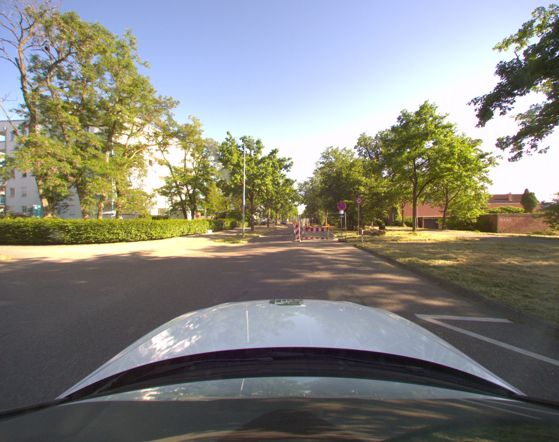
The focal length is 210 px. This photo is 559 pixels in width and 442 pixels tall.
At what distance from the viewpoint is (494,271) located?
17.6 feet

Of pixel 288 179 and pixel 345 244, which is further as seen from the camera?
pixel 288 179

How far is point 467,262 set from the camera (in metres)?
6.34

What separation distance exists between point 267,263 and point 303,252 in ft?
9.23

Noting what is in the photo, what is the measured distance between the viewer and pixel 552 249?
29.5ft

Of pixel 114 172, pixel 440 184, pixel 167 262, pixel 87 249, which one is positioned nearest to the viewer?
pixel 167 262

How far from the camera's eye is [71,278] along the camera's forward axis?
587 centimetres

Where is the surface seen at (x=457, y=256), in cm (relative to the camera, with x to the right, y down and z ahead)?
(594, 126, 715)

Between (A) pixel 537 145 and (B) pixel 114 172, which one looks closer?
(A) pixel 537 145

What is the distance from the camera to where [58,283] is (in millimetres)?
5456

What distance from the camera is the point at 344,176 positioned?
79.5ft

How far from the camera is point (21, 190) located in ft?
102

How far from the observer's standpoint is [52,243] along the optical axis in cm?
1374

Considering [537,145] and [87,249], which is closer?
[537,145]

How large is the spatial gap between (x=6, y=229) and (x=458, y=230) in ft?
128

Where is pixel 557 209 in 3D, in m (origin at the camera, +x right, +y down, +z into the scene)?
(18.52, -0.70, 14.13)

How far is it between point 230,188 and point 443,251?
22.6 m

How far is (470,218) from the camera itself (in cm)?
2672

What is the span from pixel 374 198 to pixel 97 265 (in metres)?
24.3

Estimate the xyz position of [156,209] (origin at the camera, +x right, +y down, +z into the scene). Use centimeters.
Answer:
(-2210, -183, 3646)

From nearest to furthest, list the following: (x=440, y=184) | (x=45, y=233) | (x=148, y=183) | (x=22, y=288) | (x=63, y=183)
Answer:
(x=22, y=288), (x=45, y=233), (x=63, y=183), (x=440, y=184), (x=148, y=183)

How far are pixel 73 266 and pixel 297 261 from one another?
830 cm

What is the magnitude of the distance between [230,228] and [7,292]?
26.4 m
